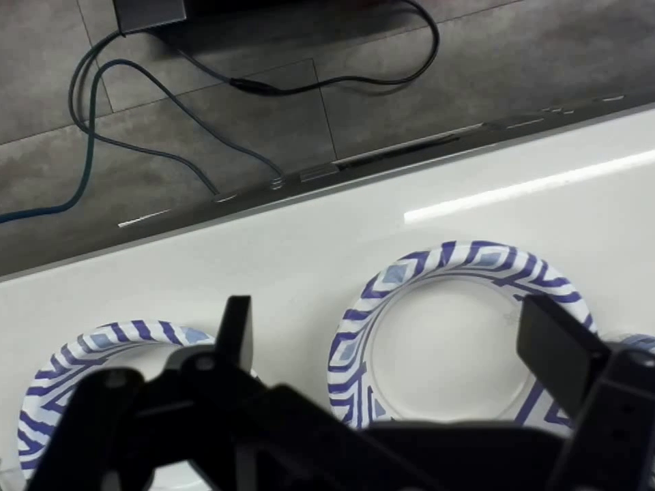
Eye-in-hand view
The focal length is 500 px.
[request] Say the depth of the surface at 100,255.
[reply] Estimated at 0.302 metres.
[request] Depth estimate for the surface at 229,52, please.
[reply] Maybe 1.060 metres.
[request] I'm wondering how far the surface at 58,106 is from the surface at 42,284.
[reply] About 0.912 metres apart.
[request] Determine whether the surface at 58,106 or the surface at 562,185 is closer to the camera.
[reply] The surface at 562,185 is nearer the lens.
